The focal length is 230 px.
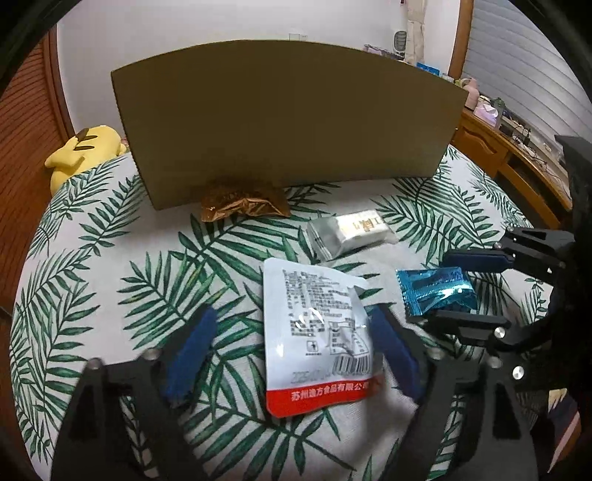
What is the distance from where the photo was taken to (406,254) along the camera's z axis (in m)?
0.159

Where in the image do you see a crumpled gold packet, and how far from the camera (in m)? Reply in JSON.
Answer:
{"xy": [244, 204], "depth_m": 0.162}

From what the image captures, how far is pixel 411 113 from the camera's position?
0.156 meters

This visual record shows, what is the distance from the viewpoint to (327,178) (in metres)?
0.201

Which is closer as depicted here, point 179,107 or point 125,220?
point 179,107

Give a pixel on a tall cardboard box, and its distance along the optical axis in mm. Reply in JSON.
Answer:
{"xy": [289, 122], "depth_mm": 144}

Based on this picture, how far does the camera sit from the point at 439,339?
0.383 feet

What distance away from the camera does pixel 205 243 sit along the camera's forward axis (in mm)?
151

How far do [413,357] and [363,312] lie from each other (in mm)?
53

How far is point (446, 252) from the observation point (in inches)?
5.93

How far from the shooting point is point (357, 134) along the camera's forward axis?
0.548ft

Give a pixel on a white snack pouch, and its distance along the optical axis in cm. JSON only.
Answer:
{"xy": [318, 333], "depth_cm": 10.1}

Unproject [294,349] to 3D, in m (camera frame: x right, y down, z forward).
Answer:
(0.000, 0.047, 0.095)

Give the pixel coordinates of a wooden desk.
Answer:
(518, 166)

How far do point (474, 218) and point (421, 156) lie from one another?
9.4 centimetres

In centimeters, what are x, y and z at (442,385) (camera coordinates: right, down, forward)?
(4.7, 4.4, 5.0)

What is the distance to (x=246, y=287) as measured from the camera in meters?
0.134

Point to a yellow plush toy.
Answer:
(85, 147)

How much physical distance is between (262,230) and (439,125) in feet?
0.671

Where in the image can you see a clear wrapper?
(352, 232)

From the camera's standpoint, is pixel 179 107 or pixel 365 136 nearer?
pixel 179 107

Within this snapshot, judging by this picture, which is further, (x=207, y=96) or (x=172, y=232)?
(x=172, y=232)
